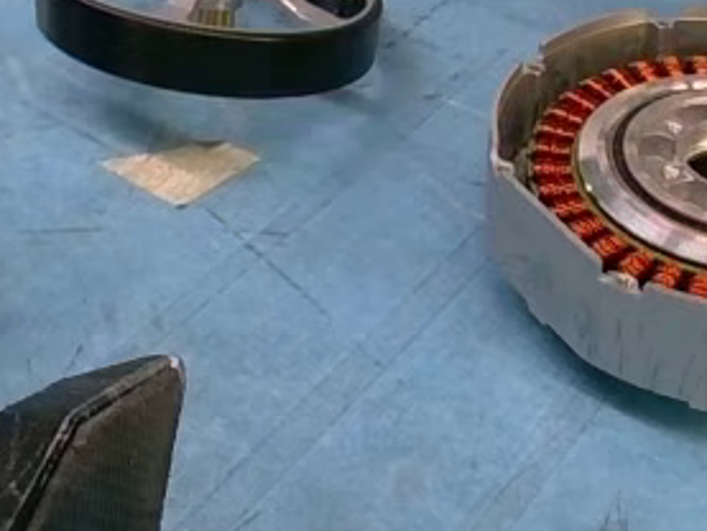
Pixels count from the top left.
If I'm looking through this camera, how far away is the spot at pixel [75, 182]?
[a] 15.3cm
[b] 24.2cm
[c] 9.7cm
b
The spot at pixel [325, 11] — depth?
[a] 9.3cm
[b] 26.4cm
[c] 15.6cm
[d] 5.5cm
b
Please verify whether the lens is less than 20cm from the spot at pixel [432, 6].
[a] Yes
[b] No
b
